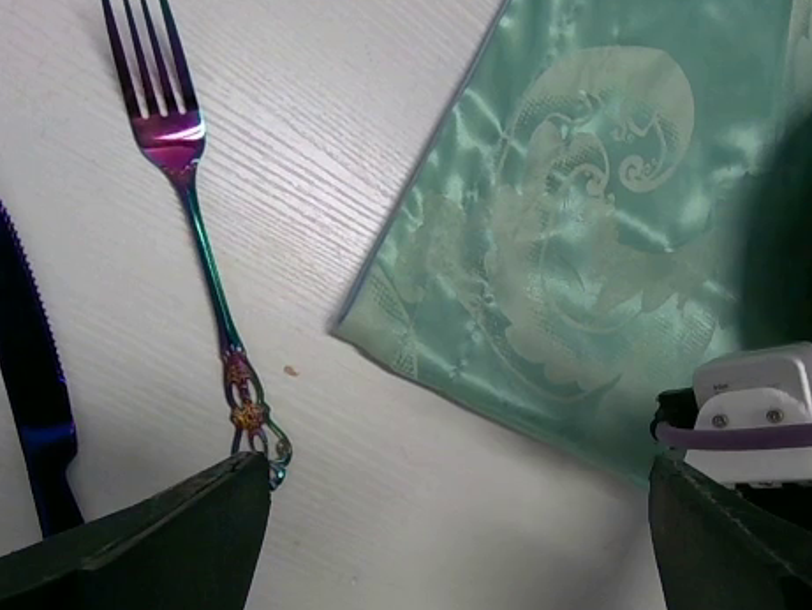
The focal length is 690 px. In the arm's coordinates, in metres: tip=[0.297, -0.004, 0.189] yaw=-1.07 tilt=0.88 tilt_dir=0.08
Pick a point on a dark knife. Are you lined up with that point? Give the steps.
Dark knife: at (29, 367)
Going straight down, the gripper lands at: (297, 391)
Gap right in the image ≈ -0.102 m
Gap up in the image ≈ 0.014 m
Image right, in the arm's axes = (cos(yaw), sin(yaw)) = (cos(-1.07), sin(-1.07)) = (0.480, -0.877)
Image up, in the arm's axes = (-sin(yaw), cos(yaw)) = (0.877, 0.480)
Move = gap right × image right + gap up × image up = -0.102 × (0.480, -0.877) + 0.014 × (0.877, 0.480) = (-0.037, 0.096) m
Goal = tip + move = (0.297, -0.004) + (-0.037, 0.096) = (0.260, 0.092) m
Length of the move = √((-0.037)² + 0.096²) = 0.103 m
Lined up (within 0.02 m)? 0.103 ≥ 0.02, so no
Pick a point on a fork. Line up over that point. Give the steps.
Fork: at (169, 131)
Going straight down, the gripper lands at: (297, 391)
Gap right in the image ≈ -0.048 m
Gap up in the image ≈ 0.105 m
Image right, in the arm's axes = (cos(yaw), sin(yaw)) = (cos(-1.07), sin(-1.07)) = (0.480, -0.877)
Image up, in the arm's axes = (-sin(yaw), cos(yaw)) = (0.877, 0.480)
Move = gap right × image right + gap up × image up = -0.048 × (0.480, -0.877) + 0.105 × (0.877, 0.480) = (0.069, 0.092) m
Goal = tip + move = (0.297, -0.004) + (0.069, 0.092) = (0.366, 0.088) m
Length of the move = √(0.069² + 0.092²) = 0.115 m
Lined up before moving (within 0.02 m)? 0.115 ≥ 0.02, so no
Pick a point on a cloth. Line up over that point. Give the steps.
Cloth: at (601, 231)
Going straight down, the gripper lands at: (297, 391)
Gap right in the image ≈ 0.151 m
Gap up in the image ≈ 0.076 m
Image right, in the arm's axes = (cos(yaw), sin(yaw)) = (cos(-1.07), sin(-1.07)) = (0.480, -0.877)
Image up, in the arm's axes = (-sin(yaw), cos(yaw)) = (0.877, 0.480)
Move = gap right × image right + gap up × image up = 0.151 × (0.480, -0.877) + 0.076 × (0.877, 0.480) = (0.139, -0.096) m
Goal = tip + move = (0.297, -0.004) + (0.139, -0.096) = (0.436, -0.100) m
Length of the move = √(0.139² + (-0.096)²) = 0.169 m
Lined up before moving (within 0.02 m)? 0.169 ≥ 0.02, so no
